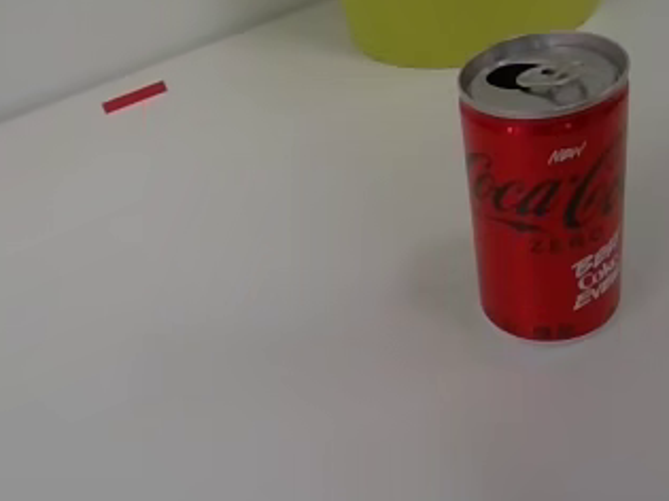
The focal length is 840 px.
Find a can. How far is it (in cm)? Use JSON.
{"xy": [546, 189], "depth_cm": 26.5}
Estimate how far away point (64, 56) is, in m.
0.60
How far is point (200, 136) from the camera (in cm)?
51.1
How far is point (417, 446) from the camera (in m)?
0.29
